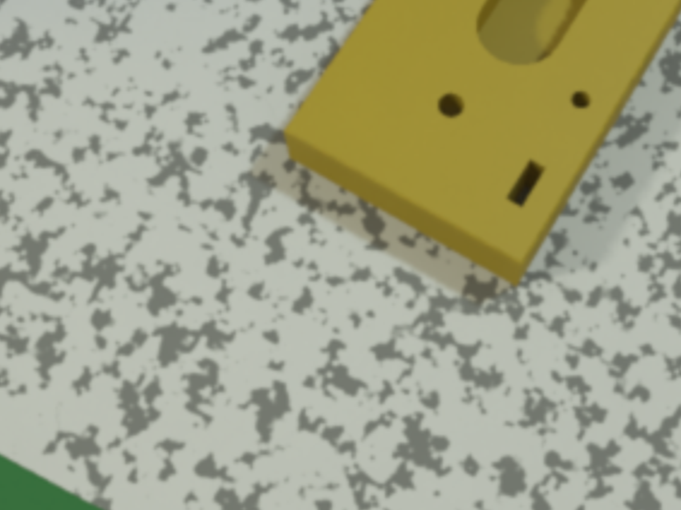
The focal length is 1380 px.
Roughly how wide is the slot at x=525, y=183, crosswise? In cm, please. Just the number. 0.4
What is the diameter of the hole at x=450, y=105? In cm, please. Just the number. 0.6
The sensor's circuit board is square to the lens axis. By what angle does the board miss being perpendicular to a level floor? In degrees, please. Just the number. 71
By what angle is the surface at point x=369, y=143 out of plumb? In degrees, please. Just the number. 90
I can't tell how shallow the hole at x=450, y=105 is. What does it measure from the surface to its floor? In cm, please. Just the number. 0.7
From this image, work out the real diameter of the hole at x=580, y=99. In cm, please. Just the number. 0.4
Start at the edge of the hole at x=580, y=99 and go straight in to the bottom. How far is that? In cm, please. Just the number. 0.8
